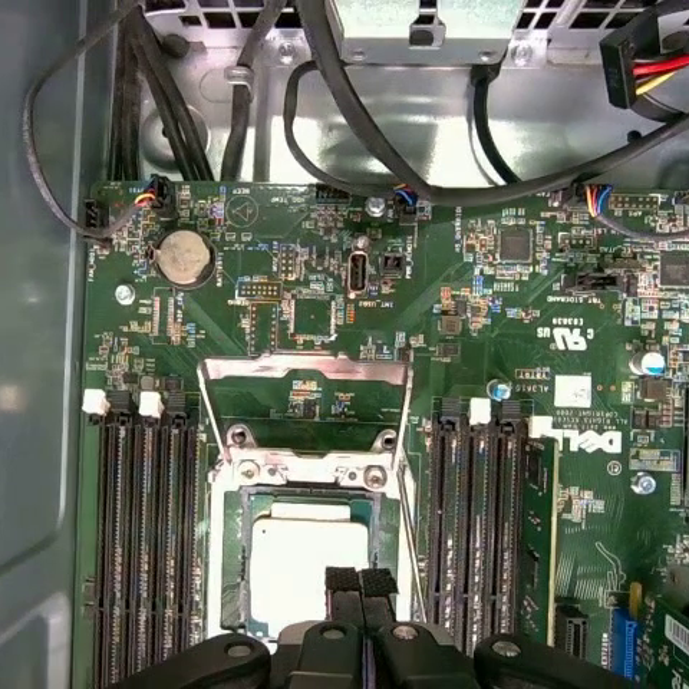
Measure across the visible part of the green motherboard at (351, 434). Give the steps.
True size ≈ 22.4 cm
Edge pixels: (82, 434), (686, 434)
Size in the image = 686 - 82 = 604 px
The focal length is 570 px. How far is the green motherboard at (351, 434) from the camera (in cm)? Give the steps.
Depth = focal length * true size / size in the image = 570 * 22.4 / 604 = 21.1 cm
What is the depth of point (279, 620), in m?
0.205
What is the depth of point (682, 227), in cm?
20.5
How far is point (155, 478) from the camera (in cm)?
21.4
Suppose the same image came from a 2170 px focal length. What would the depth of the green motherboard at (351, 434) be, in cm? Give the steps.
Depth = focal length * true size / size in the image = 2170 * 22.4 / 604 = 80.5 cm
